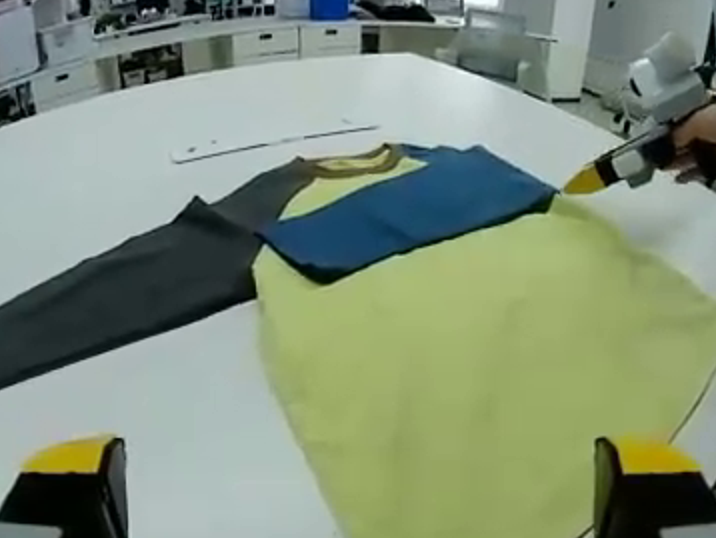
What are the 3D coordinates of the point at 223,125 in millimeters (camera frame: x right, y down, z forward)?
(-210, -224, 608)

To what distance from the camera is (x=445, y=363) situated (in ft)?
0.814

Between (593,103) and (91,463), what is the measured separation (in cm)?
504.2

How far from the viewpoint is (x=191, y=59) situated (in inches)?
158.32

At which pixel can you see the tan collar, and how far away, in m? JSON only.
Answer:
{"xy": [353, 163], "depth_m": 0.476}

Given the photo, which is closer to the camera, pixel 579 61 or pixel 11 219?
pixel 11 219

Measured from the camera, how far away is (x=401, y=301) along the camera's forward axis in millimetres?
290

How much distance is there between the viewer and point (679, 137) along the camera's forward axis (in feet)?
0.964

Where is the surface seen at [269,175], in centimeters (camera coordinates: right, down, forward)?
(-9.7, -10.2, 44.5)

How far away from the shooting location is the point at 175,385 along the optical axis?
229 millimetres

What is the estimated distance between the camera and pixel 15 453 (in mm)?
171

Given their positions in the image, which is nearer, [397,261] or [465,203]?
[397,261]

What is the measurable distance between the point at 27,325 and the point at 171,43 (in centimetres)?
236.1

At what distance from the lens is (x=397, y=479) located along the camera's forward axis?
0.190m

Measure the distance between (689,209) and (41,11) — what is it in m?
4.795

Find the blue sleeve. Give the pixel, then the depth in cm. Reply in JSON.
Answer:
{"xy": [417, 207], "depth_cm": 38.6}

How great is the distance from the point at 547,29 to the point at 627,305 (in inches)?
170.17

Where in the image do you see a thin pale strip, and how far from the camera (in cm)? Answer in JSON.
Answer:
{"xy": [277, 143], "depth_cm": 53.8}

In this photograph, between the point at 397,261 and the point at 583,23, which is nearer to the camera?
the point at 397,261

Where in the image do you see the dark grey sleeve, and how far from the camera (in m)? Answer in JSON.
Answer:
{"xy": [87, 315], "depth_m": 0.265}

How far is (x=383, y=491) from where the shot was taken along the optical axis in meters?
0.184
